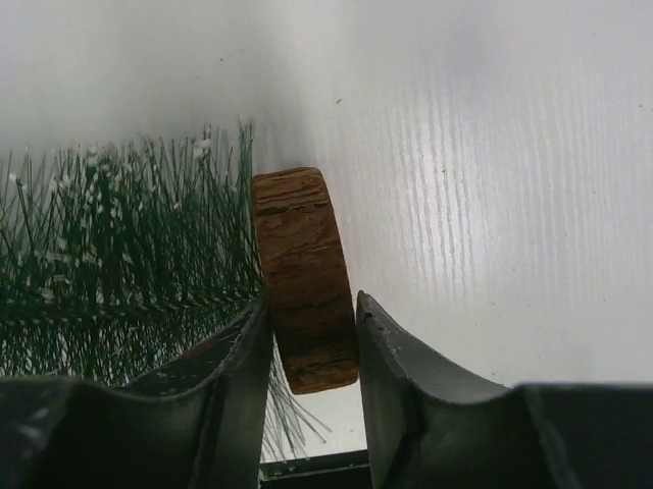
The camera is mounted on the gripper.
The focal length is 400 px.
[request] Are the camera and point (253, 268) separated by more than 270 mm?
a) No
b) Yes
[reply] a) No
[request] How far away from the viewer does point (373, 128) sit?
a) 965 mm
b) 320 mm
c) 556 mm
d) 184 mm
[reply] d) 184 mm
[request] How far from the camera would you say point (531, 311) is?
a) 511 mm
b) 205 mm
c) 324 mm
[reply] b) 205 mm
